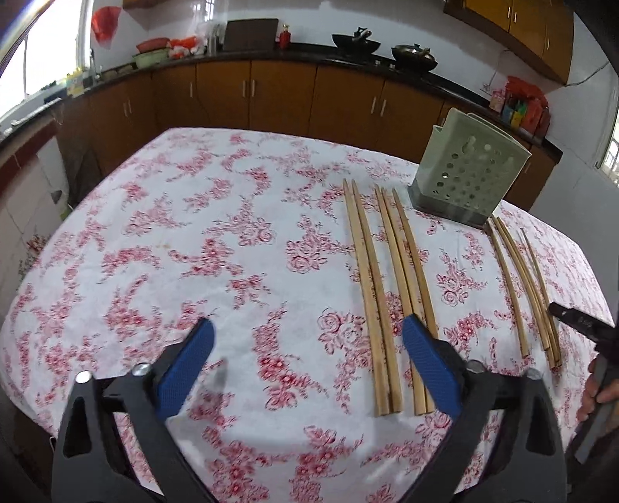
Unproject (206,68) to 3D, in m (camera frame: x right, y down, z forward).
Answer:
(-0.622, -1.111, 1.028)

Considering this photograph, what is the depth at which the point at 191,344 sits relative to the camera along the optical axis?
89 millimetres

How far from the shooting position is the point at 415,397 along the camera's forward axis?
133 mm

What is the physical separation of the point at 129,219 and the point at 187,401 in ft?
0.658

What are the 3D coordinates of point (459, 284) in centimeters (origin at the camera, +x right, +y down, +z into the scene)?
(15.5, 3.4, 21.0)

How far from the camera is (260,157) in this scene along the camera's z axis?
1.052 feet

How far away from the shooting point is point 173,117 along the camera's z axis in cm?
127.8

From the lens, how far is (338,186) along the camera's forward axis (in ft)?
0.967

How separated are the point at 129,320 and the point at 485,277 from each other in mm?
355

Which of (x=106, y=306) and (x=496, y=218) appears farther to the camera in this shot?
(x=496, y=218)

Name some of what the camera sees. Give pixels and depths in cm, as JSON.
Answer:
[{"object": "green perforated holder", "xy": [468, 178], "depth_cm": 23.9}]

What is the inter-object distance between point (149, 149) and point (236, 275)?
328mm

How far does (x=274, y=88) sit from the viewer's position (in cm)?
113.0

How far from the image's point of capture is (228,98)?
118.4cm

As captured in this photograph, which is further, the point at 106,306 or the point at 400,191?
the point at 400,191

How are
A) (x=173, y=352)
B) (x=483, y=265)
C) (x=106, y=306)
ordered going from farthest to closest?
(x=483, y=265) → (x=106, y=306) → (x=173, y=352)

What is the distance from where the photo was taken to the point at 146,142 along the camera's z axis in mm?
1283

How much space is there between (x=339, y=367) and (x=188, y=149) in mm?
370
